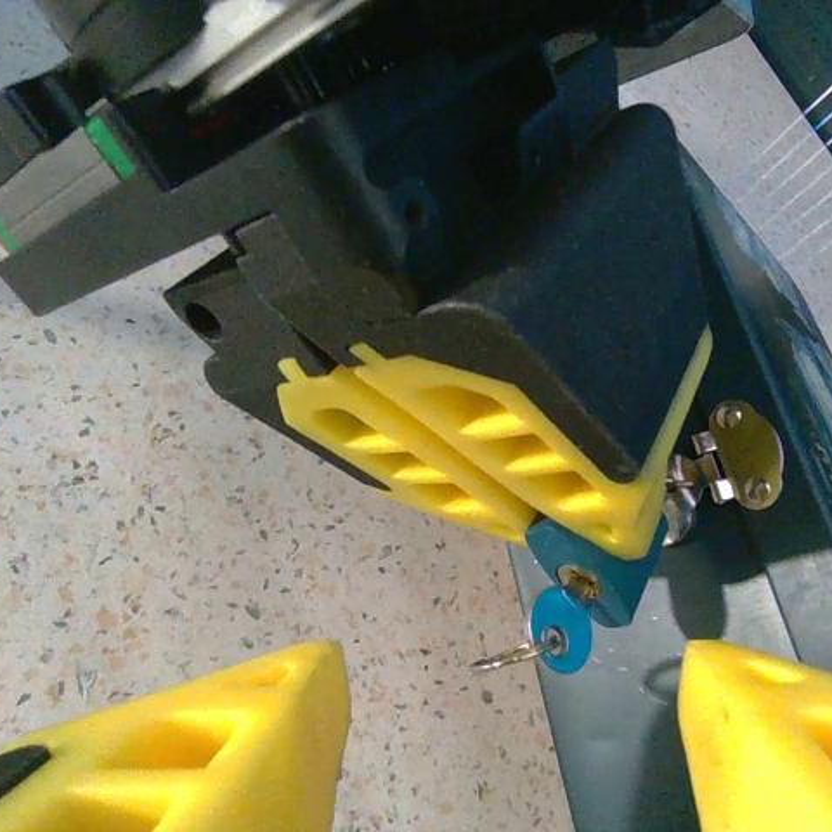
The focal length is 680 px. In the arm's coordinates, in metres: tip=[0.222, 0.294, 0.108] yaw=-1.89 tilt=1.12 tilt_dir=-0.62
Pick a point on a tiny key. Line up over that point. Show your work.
Tiny key: at (557, 635)
Going straight down, the gripper lands at: (301, 755)
Error right in the picture ≈ 0.016 m
Error up in the picture ≈ 0.010 m
Picture right, in the arm's axes = (cos(yaw), sin(yaw)) = (cos(-1.89), sin(-1.89)) = (-0.314, -0.949)
Picture up, in the arm's axes = (-sin(yaw), cos(yaw)) = (0.949, -0.314)
Move = error right × picture right + error up × picture up = 0.016 × (-0.314, -0.949) + 0.010 × (0.949, -0.314) = (0.004, -0.018) m
New position = tip + move = (0.222, 0.294) + (0.004, -0.018) = (0.226, 0.276) m
Length of the move = √(0.004² + (-0.018)²) = 0.018 m
Lined up already (within 0.02 m)? 0.018 < 0.02, so yes
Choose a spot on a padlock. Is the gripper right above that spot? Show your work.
Padlock: at (602, 569)
Going straight down, the gripper lands at: (301, 755)
Error right in the picture ≈ 0.020 m
Error up in the picture ≈ 0.020 m
Picture right, in the arm's axes = (cos(yaw), sin(yaw)) = (cos(-1.89), sin(-1.89)) = (-0.314, -0.949)
Picture up, in the arm's axes = (-sin(yaw), cos(yaw)) = (0.949, -0.314)
Move = error right × picture right + error up × picture up = 0.020 × (-0.314, -0.949) + 0.020 × (0.949, -0.314) = (0.013, -0.025) m
New position = tip + move = (0.222, 0.294) + (0.013, -0.025) = (0.235, 0.269) m
Length of the move = √(0.013² + (-0.025)²) = 0.028 m
Lined up (within 0.02 m)? 0.028 ≥ 0.02, so no
